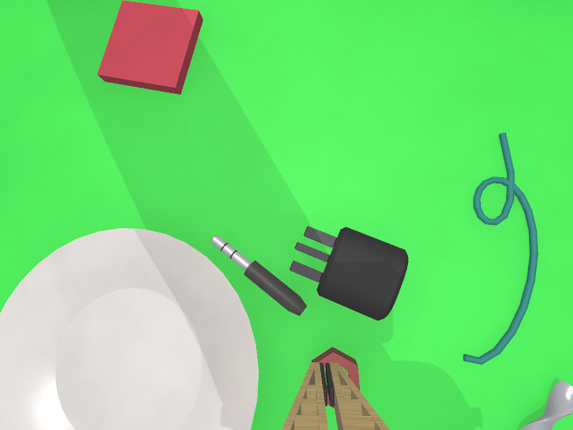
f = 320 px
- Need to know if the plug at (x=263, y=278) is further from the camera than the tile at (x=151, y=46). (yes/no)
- no
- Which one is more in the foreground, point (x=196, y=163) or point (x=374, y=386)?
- point (x=374, y=386)
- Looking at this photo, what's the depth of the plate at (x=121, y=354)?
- 0.197 m
